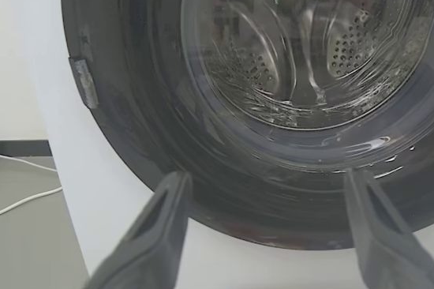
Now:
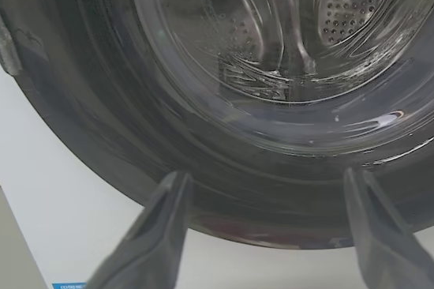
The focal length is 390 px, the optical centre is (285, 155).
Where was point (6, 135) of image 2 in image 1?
[74, 153]
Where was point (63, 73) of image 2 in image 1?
[127, 107]
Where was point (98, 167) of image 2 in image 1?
[147, 180]
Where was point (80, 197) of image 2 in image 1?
[127, 205]
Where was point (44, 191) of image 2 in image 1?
[98, 199]
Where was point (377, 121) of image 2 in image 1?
[373, 147]
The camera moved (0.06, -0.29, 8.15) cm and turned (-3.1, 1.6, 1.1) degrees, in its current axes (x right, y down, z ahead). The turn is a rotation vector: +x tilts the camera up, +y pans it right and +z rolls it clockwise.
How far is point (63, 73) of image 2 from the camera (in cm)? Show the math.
In image 1: (127, 107)
Lens distortion: small
Without the rotation = (127, 107) rotated by (3.1, -1.6, -1.1) degrees = (112, 88)
Disparity in x = 112 − 63 = 49 px
Pixels from centre = 112 − 285 = -173 px
Depth = (focal length × move right − pixels from centre × move ahead) ÷ disparity = (390 × 0.06 − (-173) × 8.15) ÷ 49 = (23.4 − (-1409.95)) ÷ 49 = 1433.35 ÷ 49 = 29.3 cm
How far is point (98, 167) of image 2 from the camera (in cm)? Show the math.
In image 1: (147, 180)
Lens distortion: small
Without the rotation = (147, 180) rotated by (3.1, -1.6, -1.1) degrees = (135, 162)
Disparity in x = 135 − 98 = 37 px
Pixels from centre = 135 − 285 = -150 px
Depth = (focal length × move right − pixels from centre × move ahead) ÷ disparity = (390 × 0.06 − (-150) × 8.15) ÷ 37 = (23.4 − (-1222.5)) ÷ 37 = 1245.9 ÷ 37 = 33.7 cm
